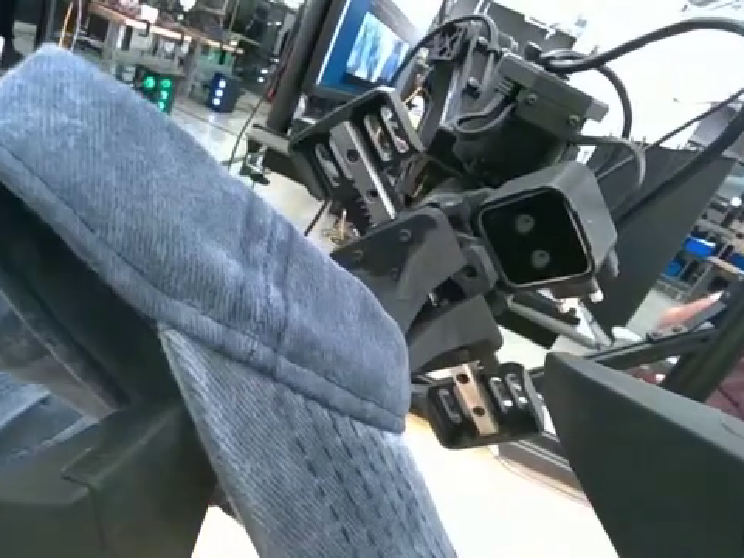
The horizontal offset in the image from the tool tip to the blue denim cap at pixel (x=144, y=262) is 4.0 cm left.
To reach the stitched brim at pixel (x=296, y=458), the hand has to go left.
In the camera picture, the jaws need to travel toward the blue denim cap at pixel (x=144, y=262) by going up.
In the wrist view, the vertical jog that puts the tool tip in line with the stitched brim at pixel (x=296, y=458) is 0.7 cm down.
